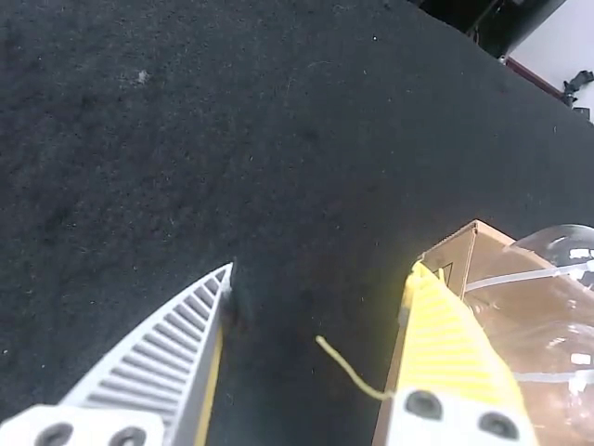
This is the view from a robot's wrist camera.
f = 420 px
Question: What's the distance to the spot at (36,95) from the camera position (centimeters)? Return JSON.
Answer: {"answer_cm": 21.9}

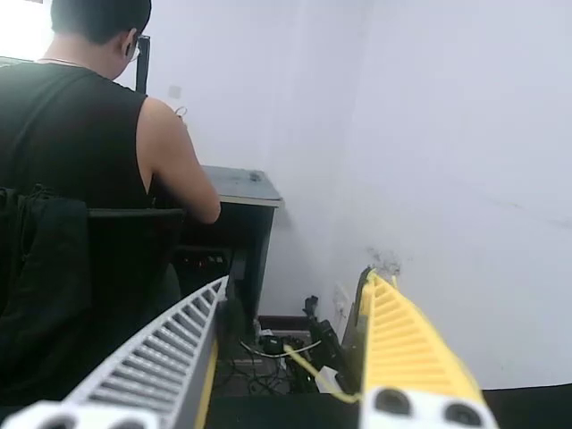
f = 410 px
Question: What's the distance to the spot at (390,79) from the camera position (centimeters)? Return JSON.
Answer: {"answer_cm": 142.8}

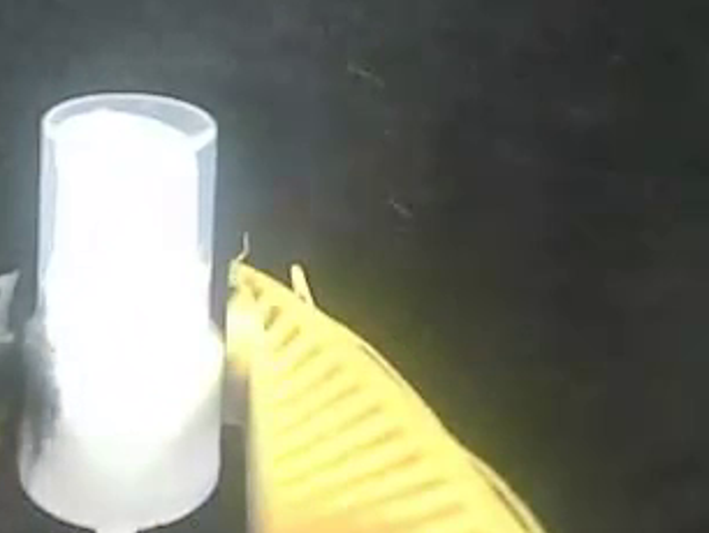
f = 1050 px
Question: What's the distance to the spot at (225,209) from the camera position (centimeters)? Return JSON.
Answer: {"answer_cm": 13.1}

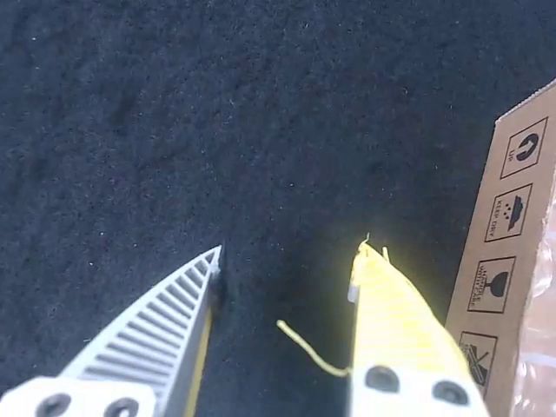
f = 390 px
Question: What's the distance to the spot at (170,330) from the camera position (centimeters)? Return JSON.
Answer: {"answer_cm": 9.4}

